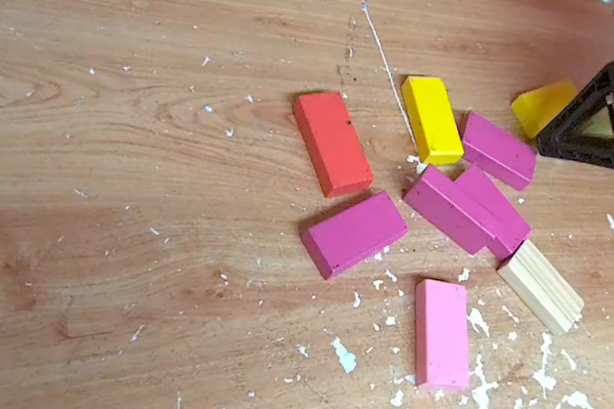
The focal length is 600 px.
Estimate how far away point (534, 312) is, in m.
0.40
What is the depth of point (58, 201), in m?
0.30
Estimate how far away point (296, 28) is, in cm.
39.6
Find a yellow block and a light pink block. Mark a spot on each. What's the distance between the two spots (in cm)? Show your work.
Yellow block: pixel (423, 91), depth ≈ 40.8 cm
Light pink block: pixel (441, 299), depth ≈ 36.0 cm
Gap across the image ≈ 13.2 cm
Depth gap = 40.8 - 36.0 = 4.8 cm
Distance = √(gap across the image² + depth gap²) = √(13.2² + 4.8²) = 14.0 cm
